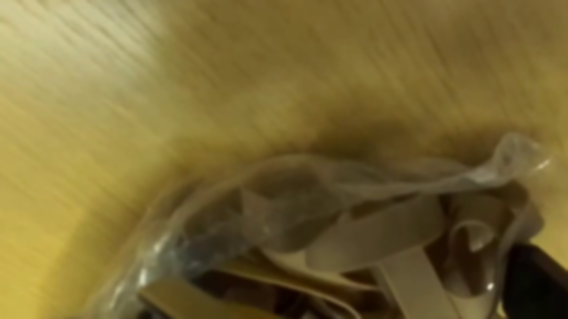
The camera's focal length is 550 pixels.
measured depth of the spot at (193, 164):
176 mm
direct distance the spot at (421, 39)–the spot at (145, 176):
96 mm
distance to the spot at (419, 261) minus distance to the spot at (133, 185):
-32 mm
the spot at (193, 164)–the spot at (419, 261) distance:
76 mm
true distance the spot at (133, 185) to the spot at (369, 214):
81 mm
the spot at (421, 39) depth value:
149 mm
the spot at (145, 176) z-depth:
180 mm
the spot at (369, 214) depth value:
152 mm
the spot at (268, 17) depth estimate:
145 mm
